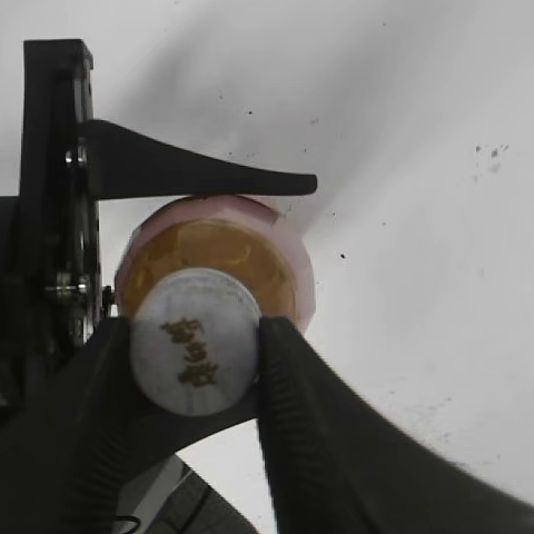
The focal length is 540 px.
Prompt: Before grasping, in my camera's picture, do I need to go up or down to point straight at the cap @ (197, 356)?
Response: Up.

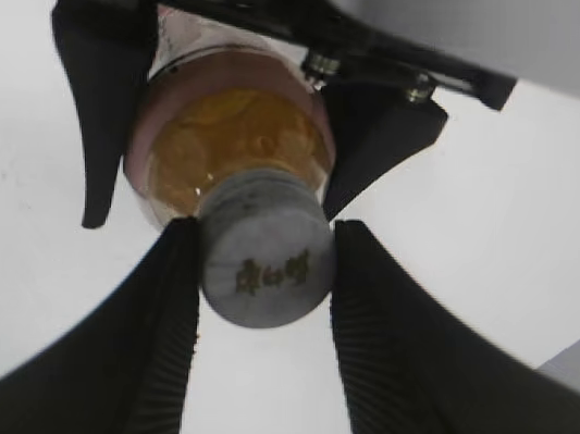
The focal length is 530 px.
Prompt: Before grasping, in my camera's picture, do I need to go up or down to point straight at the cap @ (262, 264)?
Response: Up.

